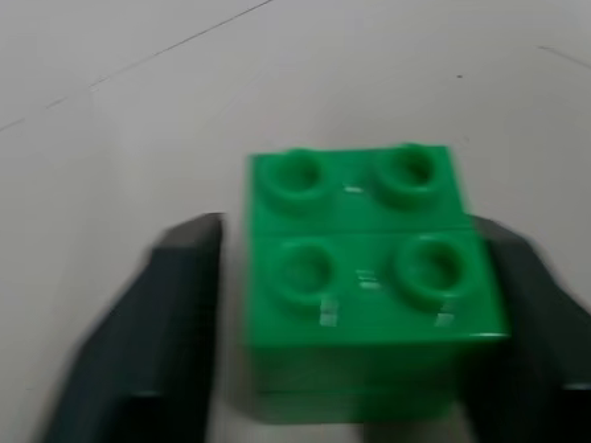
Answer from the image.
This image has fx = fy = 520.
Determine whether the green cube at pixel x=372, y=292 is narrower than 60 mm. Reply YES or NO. YES
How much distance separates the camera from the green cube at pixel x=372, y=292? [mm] 69 mm
